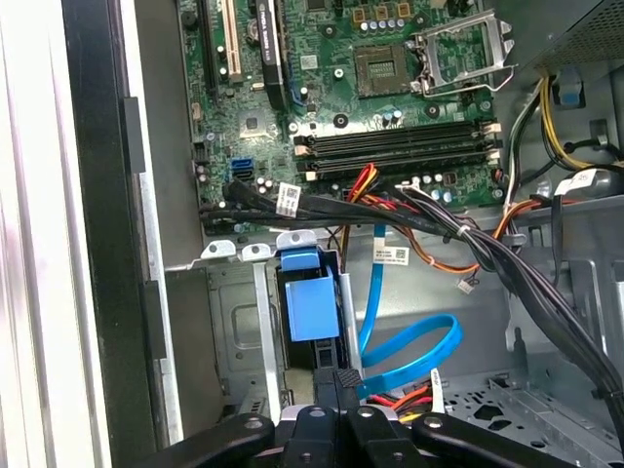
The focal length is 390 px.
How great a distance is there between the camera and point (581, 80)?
0.32 m

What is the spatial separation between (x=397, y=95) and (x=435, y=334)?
0.657 feet

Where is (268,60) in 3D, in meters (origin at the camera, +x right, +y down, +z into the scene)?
(-0.026, -0.112, 0.243)

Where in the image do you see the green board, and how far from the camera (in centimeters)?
[370, 88], 31.0 centimeters

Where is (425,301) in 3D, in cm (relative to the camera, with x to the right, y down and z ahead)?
(9.7, 5.3, 32.4)

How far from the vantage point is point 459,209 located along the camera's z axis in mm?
311

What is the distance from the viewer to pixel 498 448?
3.72 inches

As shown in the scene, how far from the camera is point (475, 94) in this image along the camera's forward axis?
0.31 metres

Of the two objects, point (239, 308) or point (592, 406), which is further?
point (239, 308)

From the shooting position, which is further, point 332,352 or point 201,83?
point 201,83

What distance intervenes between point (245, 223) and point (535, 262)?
0.701ft

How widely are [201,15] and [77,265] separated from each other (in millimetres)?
231

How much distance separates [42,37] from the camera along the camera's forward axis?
1.079 feet

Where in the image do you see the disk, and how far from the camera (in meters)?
(312, 307), 0.168 meters

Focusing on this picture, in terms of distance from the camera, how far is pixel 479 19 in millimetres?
293

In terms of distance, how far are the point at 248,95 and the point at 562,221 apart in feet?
0.80

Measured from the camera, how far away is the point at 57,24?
12.97 inches

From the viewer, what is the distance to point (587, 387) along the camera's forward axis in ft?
0.81
